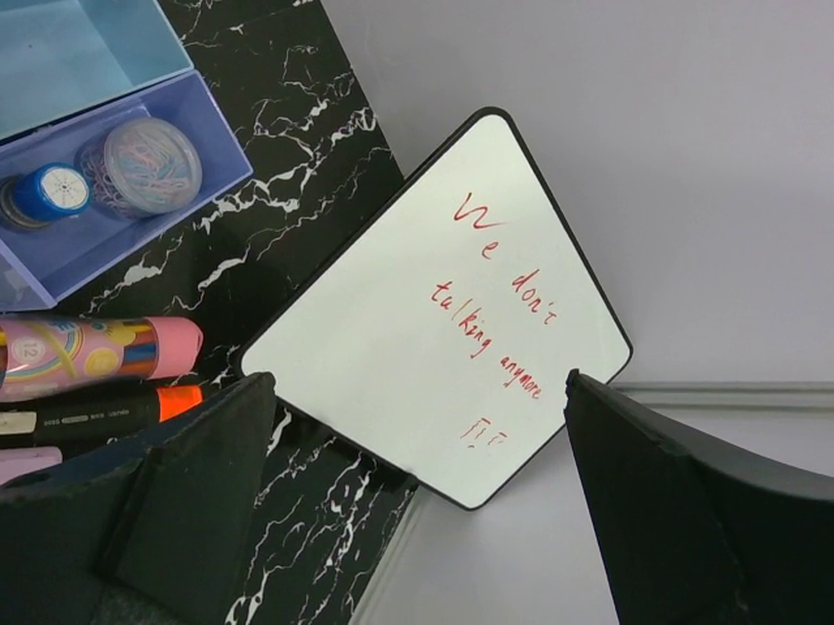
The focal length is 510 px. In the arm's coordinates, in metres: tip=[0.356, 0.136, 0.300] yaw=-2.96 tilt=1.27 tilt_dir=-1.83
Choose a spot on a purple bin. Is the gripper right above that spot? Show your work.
Purple bin: at (50, 261)
Where the gripper would land: (52, 398)
Error right in the picture ≈ -0.012 m
Error up in the picture ≈ 0.086 m
Picture right, in the arm's axes = (cos(yaw), sin(yaw)) = (cos(-2.96), sin(-2.96)) = (-0.984, -0.181)
Picture up, in the arm's axes = (-sin(yaw), cos(yaw)) = (0.181, -0.984)
Move = error right × picture right + error up × picture up = -0.012 × (-0.984, -0.181) + 0.086 × (0.181, -0.984) = (0.027, -0.082) m
New position = tip + move = (0.356, 0.136) + (0.027, -0.082) = (0.383, 0.054) m
Distance to move = √(0.027² + (-0.082)²) = 0.086 m
Lined up (within 0.02 m)? 0.086 ≥ 0.02, so no
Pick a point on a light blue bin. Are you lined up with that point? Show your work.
Light blue bin: at (73, 55)
Where the gripper would land: (52, 398)
Error right in the picture ≈ -0.013 m (as if seen from straight overhead; perspective puts the point's pixel right of the landing spot)
Error up in the picture ≈ 0.228 m
Picture right, in the arm's axes = (cos(yaw), sin(yaw)) = (cos(-2.96), sin(-2.96)) = (-0.984, -0.181)
Picture up, in the arm's axes = (-sin(yaw), cos(yaw)) = (0.181, -0.984)
Move = error right × picture right + error up × picture up = -0.013 × (-0.984, -0.181) + 0.228 × (0.181, -0.984) = (0.054, -0.222) m
New position = tip + move = (0.356, 0.136) + (0.054, -0.222) = (0.410, -0.086) m
Distance to move = √(0.054² + (-0.222)²) = 0.228 m
Lined up (within 0.02 m)? 0.228 ≥ 0.02, so no
